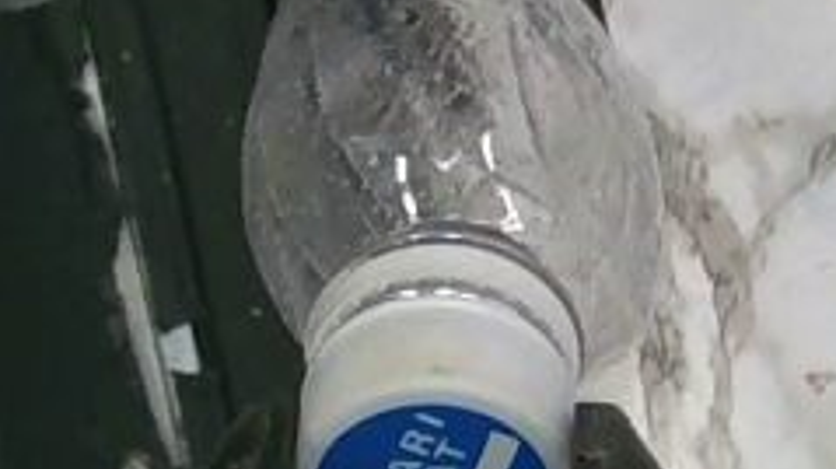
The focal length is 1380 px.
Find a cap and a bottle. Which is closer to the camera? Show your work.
Cap: pixel (438, 341), depth: about 13.4 cm
Bottle: pixel (445, 155), depth: about 16.5 cm
Comparison: 13.4 < 16.5
Closer to the camera: cap
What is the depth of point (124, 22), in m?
0.446
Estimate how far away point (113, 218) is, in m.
0.449
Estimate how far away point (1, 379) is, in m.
0.457
